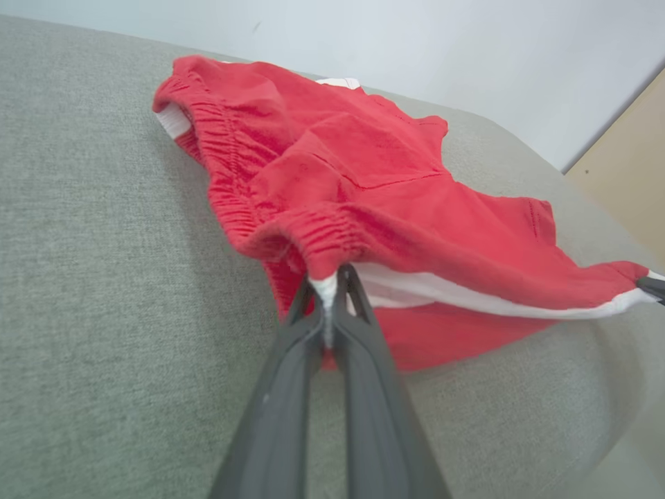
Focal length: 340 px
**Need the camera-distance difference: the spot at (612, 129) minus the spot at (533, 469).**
1.053 metres

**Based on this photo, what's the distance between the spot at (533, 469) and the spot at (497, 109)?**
0.944 metres

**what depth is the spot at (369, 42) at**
0.635 metres

